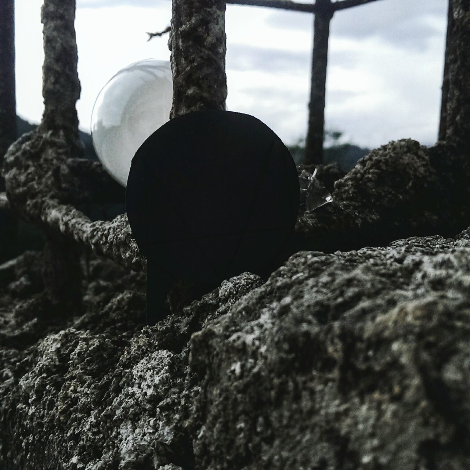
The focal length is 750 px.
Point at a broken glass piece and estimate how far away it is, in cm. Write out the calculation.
Pixel: (312, 191)
Edges: (303, 169), (318, 206)
Apparent span = √((318 − 303)² + (206 − 169)²) = 40 px
True span ≈ 1.8 cm
Depth = focal length × true span ÷ apparent span = 750 × 1.8 ÷ 40 = 33.8 cm
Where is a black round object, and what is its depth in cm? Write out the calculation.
Pixel: (213, 196)
Edges: (133, 233), (292, 159)
Apparent span = √((292 − 133)² + (233 − 159)²) = 175 px
True span ≈ 6.7 cm
Depth = focal length × true span ÷ apparent span = 750 × 6.7 ÷ 175 = 28.7 cm
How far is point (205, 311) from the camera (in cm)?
28.7
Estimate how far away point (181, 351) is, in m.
0.281
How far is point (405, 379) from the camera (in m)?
0.204
